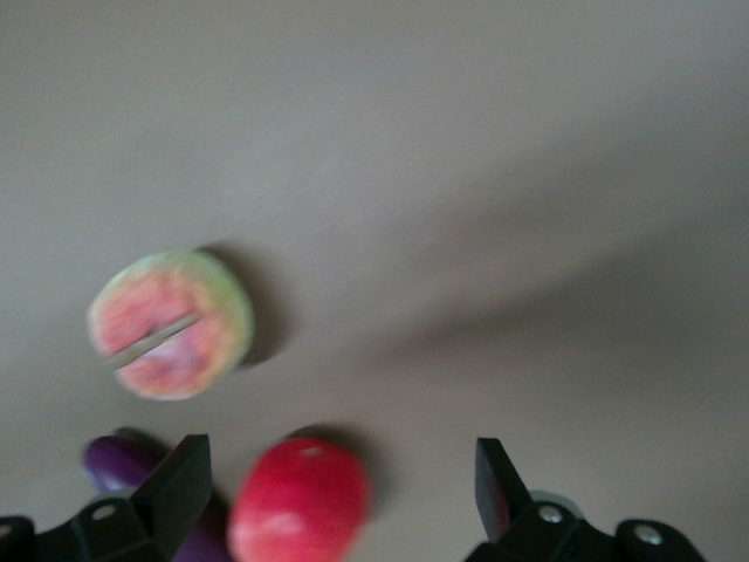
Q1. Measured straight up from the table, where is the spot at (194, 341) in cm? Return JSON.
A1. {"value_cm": 5.6}

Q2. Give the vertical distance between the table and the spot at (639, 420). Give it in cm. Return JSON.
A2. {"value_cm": 0.0}

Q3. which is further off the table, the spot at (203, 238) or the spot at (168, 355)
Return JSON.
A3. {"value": "spot at (168, 355)"}

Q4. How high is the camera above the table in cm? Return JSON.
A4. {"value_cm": 25.2}

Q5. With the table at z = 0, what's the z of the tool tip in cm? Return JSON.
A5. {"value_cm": 10.7}

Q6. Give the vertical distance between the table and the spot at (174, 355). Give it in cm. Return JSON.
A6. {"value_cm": 5.8}

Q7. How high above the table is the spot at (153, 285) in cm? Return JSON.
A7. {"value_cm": 5.9}

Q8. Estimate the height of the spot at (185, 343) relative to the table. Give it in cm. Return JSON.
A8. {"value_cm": 5.7}

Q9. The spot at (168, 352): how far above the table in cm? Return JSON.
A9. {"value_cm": 5.9}

